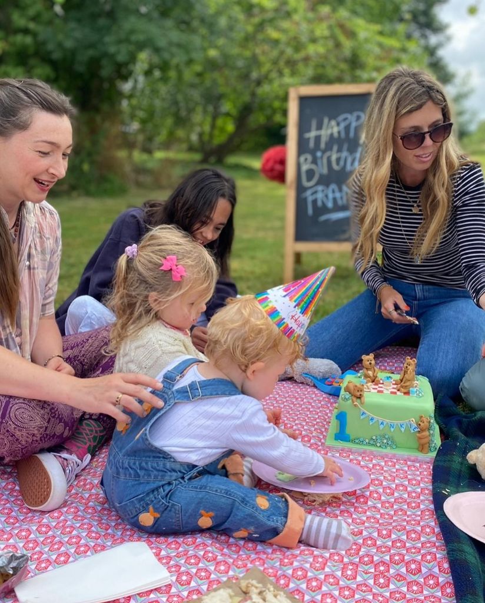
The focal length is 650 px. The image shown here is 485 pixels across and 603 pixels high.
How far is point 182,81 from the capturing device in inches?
442

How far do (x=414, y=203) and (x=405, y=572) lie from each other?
1.69 meters

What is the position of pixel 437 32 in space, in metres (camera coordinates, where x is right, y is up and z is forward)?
(7.02, 9.72, 23.47)

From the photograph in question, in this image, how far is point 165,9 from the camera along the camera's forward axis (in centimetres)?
938

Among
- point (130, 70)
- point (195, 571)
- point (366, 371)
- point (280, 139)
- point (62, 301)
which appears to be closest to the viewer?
point (195, 571)

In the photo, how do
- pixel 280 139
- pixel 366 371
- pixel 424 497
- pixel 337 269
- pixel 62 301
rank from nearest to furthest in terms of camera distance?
1. pixel 424 497
2. pixel 366 371
3. pixel 62 301
4. pixel 337 269
5. pixel 280 139

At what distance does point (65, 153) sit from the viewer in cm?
206

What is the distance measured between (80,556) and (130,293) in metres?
0.77

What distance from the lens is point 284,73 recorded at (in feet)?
44.8

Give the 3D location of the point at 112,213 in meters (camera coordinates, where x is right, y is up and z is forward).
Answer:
(-1.62, 1.10, 8.12)

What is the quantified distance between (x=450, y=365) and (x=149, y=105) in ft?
32.4

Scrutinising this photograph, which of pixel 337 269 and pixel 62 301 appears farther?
pixel 337 269

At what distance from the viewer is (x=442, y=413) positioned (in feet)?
8.39

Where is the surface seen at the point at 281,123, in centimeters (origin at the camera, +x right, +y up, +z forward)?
(95, 439, 1609)

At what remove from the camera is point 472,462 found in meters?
2.13

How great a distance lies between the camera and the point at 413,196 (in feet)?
9.39

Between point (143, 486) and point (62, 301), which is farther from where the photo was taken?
point (62, 301)

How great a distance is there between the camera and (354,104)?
512cm

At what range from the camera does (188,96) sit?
1264 cm

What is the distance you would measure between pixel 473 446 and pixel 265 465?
772 millimetres

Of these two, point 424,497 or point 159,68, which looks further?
point 159,68

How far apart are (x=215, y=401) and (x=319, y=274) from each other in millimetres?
574

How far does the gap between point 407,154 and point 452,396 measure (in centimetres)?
103
